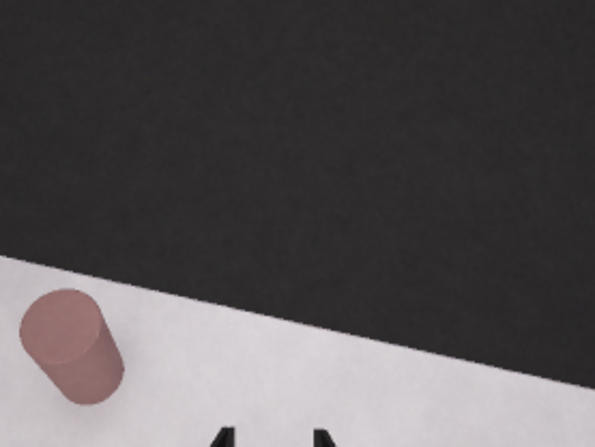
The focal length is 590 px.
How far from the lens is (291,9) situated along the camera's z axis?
1.703m

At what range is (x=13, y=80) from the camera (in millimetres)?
1460

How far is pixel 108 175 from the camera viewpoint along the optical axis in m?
1.352

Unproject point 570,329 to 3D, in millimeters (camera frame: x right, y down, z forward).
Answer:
(581, 225, 1288)

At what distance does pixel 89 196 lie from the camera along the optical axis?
4.327 ft

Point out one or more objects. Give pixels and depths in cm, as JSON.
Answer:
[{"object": "cylinder", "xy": [74, 344], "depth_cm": 27.9}]

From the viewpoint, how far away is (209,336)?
372 mm

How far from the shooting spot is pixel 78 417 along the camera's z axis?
1.114 feet

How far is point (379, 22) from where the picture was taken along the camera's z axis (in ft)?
5.629

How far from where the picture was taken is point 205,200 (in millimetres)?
1347
